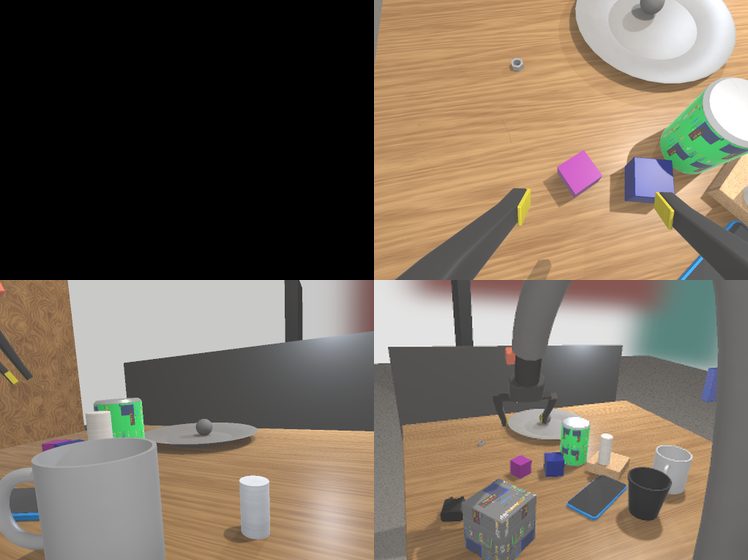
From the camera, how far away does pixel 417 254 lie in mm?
257

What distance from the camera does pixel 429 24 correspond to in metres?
0.377

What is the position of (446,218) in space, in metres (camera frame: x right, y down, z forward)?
(-0.128, 0.089, 0.270)

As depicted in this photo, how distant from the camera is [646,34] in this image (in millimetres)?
364

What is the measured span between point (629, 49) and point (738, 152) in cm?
22.8

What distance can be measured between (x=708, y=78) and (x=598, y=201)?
0.259m

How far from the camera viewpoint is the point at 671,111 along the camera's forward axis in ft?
1.036

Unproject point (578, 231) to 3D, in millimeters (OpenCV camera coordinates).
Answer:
(21, 105, 261)

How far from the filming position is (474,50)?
35.8 cm

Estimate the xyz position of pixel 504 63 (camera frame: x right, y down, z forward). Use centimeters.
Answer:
(-8.3, -11.5, 34.9)

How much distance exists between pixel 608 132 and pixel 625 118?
1.32 inches

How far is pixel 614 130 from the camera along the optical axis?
306 millimetres

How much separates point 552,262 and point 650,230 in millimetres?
118

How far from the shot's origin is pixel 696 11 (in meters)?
0.379

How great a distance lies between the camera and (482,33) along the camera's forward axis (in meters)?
0.371

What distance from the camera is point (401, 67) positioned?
0.347 meters
